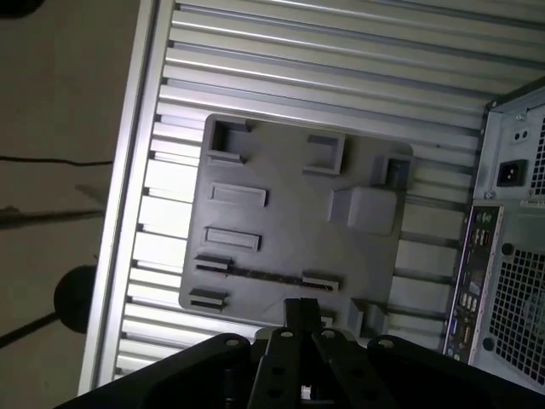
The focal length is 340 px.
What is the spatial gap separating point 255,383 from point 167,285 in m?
0.299

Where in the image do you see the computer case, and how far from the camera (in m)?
(512, 280), 0.269 m

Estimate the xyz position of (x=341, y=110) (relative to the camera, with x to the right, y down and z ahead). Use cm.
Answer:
(7.2, -10.2, 35.2)

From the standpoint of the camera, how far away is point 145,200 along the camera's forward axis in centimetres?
35.9

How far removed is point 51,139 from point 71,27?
1.291ft

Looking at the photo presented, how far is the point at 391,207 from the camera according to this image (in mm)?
209

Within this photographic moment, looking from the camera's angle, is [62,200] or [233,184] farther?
[62,200]

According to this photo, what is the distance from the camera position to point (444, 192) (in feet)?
1.151

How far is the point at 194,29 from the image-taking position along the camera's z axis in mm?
355

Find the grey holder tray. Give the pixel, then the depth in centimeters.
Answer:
(289, 171), 34.6 centimeters

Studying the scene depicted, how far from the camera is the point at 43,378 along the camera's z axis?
3.991 feet

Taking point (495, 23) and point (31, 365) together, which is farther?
point (31, 365)

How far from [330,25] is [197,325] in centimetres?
34.7

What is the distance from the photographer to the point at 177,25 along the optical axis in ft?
1.170

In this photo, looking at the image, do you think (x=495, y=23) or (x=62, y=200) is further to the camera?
(x=62, y=200)

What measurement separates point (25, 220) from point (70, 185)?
0.776 m

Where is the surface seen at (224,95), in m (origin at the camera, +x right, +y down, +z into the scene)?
(-0.051, -0.118, 0.354)

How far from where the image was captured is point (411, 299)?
0.354 meters

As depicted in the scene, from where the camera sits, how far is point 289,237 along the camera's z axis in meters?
0.348
